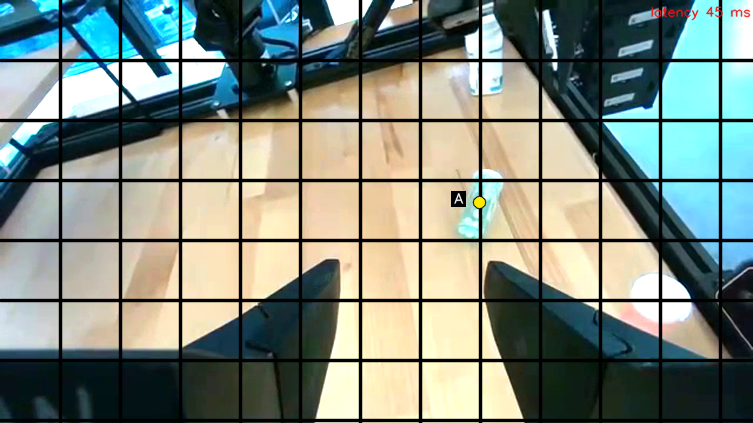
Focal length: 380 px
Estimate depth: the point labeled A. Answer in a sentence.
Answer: From where the picture was taken, the point labeled A is about 325 mm away.
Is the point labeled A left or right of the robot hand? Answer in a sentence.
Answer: Relative to the end effector, the point labeled A falls on the right.
